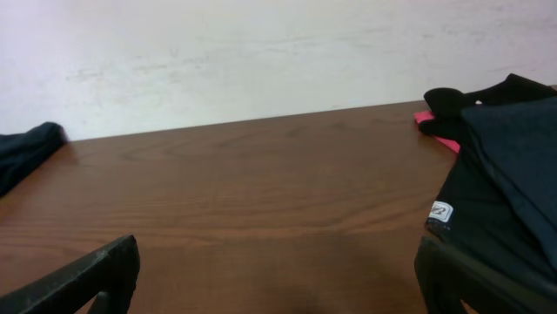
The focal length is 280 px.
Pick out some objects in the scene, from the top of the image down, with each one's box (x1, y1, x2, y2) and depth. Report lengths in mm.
1. black cloth: [419, 75, 557, 297]; 303 mm
2. dark blue cloth: [461, 97, 557, 270]; 355 mm
3. pink cloth: [414, 111, 460, 153]; 503 mm
4. black cloth: [0, 122, 64, 197]; 545 mm

